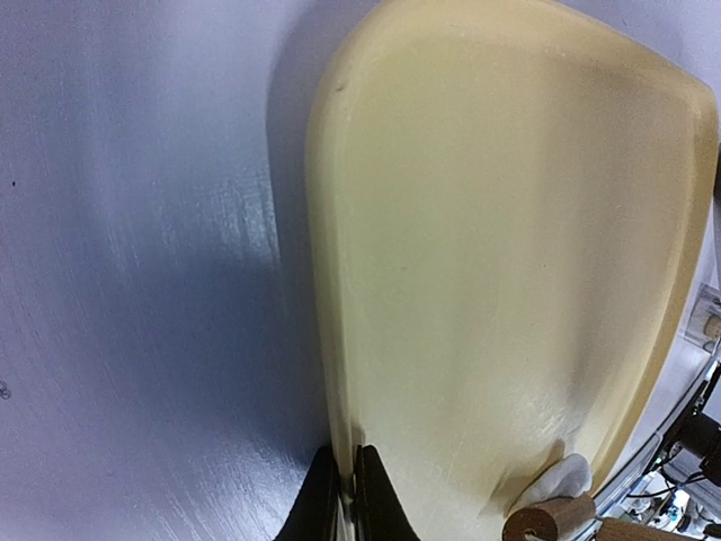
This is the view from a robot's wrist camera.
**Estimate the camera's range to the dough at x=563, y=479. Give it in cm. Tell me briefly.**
About 16.4 cm from the camera.

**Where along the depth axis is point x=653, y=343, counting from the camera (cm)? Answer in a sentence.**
It's roughly 20.2 cm from the lens.

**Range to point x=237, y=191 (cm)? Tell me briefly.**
6.3 cm from the camera.

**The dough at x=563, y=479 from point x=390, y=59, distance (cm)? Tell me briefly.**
Somewhere around 21.4 cm.

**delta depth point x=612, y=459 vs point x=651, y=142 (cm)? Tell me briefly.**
About 10.2 cm.

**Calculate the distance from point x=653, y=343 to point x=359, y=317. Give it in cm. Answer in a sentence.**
They're about 24.1 cm apart.

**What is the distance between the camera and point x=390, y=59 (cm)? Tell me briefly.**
Around 6.9 cm.

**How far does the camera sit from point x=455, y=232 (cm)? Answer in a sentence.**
That's 8.9 cm.

